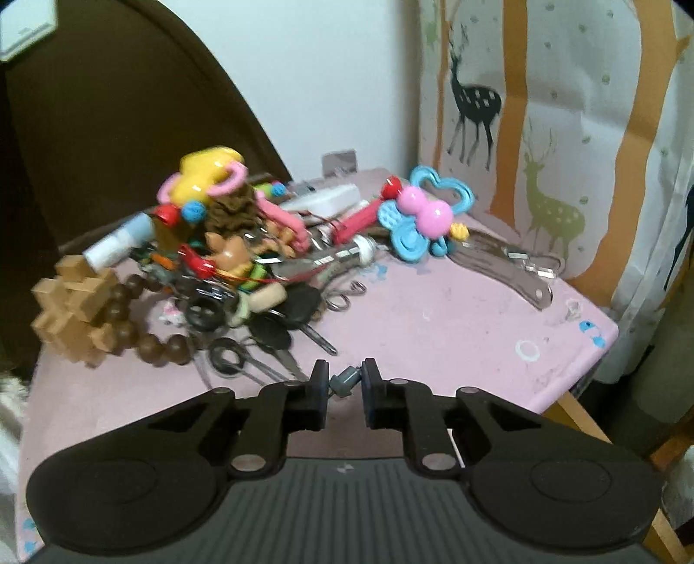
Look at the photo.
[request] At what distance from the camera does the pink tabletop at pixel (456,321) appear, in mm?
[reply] 215 mm
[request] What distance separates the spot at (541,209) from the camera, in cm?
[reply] 24.1 cm
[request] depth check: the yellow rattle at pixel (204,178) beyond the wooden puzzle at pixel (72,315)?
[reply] yep
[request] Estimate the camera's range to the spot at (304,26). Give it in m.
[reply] 0.309 m
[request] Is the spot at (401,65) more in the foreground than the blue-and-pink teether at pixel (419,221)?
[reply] nope
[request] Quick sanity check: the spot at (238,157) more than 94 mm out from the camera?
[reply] yep
